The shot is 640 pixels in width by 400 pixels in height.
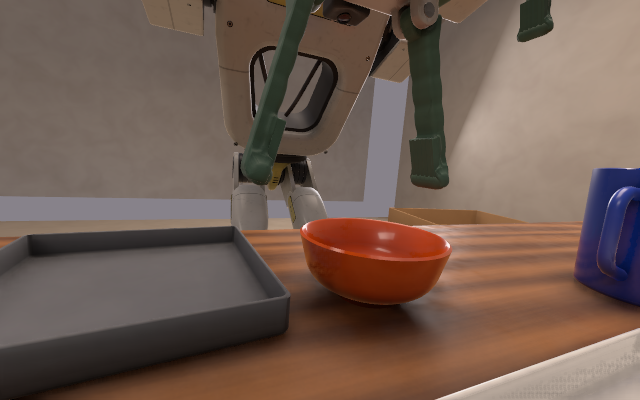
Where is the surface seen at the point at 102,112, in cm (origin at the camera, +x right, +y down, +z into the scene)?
(-346.0, -139.2, 432.7)

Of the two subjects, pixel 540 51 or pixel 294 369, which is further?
pixel 540 51

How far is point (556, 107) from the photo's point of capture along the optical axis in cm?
276.3

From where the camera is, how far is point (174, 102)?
4.675 metres

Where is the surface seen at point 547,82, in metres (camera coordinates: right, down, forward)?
(2.375, -1.226, 2.839)

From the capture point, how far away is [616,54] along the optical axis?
236.2cm

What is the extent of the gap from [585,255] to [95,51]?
587.7cm

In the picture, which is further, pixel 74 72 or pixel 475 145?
pixel 74 72

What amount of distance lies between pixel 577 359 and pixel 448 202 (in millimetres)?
4234

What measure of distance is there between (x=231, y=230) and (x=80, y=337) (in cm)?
20.0

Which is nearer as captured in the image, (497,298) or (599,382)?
(599,382)

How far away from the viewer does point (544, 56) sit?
2868mm

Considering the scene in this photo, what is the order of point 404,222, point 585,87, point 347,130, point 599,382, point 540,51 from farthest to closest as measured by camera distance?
1. point 347,130
2. point 540,51
3. point 585,87
4. point 404,222
5. point 599,382

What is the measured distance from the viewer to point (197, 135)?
488.7 cm

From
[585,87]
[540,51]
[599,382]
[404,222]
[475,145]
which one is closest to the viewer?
[599,382]

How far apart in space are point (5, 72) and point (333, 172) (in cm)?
535.3

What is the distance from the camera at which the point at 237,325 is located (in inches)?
5.93

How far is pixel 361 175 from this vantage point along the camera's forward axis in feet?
20.654

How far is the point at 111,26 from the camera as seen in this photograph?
4206 millimetres

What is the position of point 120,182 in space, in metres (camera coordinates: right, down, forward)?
(-3.345, -0.293, 4.561)

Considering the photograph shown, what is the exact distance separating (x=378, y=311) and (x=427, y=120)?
5.83 inches

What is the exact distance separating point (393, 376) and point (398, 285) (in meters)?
0.051

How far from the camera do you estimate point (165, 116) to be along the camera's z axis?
465.8cm
